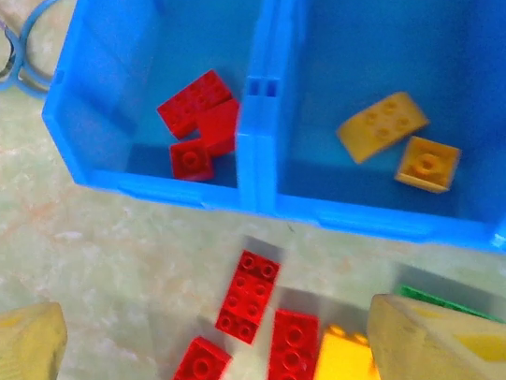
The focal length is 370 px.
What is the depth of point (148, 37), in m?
0.36
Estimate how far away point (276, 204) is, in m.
0.25
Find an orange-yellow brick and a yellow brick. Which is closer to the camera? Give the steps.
Orange-yellow brick: pixel (344, 362), depth ≈ 23.9 cm
Yellow brick: pixel (395, 117), depth ≈ 28.0 cm
Compare the depths: 23.9 < 28.0
Closer to the camera: orange-yellow brick
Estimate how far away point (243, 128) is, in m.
0.21
